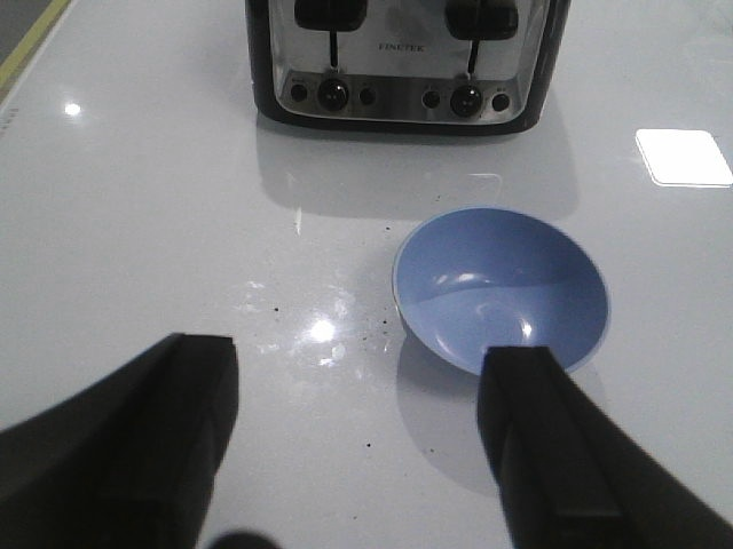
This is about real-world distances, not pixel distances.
Operator: Tell me the distance between the spot at pixel 431,239 and the spot at pixel 56,286.
Robot: 10.7 inches
Operator: What is the depth value of the spot at pixel 611,261?
Robot: 17.3 inches
Operator: Distance from camera to the spot at pixel 617,28 minus distance to the spot at pixel 56,286: what is it?
Robot: 10.0 inches
Operator: For this image, determine the depth of the spot at pixel 34,398.
Robot: 14.0 inches
